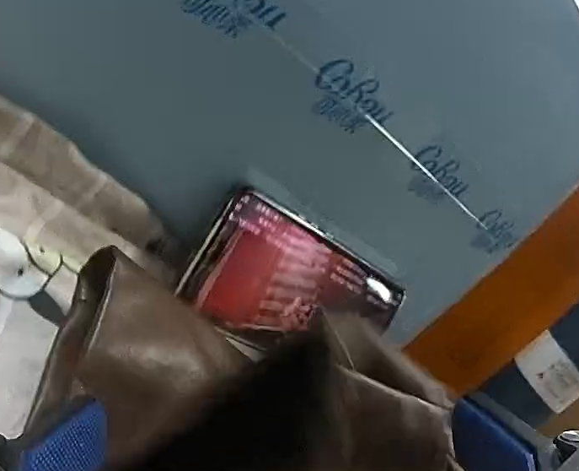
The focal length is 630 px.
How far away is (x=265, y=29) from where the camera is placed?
0.271 metres

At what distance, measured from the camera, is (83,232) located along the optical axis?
270 millimetres

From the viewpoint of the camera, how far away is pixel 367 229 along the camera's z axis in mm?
375

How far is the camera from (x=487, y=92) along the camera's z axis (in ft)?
1.123

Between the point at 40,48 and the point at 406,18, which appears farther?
the point at 406,18

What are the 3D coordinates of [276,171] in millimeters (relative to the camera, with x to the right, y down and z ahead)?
(-7, -33, 325)

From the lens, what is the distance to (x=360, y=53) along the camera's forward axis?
0.297 metres

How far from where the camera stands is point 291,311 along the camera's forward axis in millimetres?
357

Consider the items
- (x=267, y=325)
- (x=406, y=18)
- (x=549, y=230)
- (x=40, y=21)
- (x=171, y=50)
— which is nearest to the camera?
(x=40, y=21)

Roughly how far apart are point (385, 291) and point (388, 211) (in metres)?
0.060

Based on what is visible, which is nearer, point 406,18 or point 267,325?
point 406,18

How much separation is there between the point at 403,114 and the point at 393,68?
1.16 inches

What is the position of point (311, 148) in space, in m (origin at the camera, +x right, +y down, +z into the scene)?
(0.011, -0.044, 0.323)

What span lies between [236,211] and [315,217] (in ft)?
0.188

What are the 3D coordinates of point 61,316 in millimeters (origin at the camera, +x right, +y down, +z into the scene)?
(-84, 30, 221)

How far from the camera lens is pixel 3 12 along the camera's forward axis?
223mm

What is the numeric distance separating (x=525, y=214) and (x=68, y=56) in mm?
321

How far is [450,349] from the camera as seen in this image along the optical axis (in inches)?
20.85

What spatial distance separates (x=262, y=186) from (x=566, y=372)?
318 mm

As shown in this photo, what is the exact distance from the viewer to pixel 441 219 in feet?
1.294

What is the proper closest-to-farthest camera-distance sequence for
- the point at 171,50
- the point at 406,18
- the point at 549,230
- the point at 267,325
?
the point at 171,50, the point at 406,18, the point at 267,325, the point at 549,230

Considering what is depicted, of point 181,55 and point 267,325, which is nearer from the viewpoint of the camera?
point 181,55

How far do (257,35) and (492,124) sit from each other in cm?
16.2
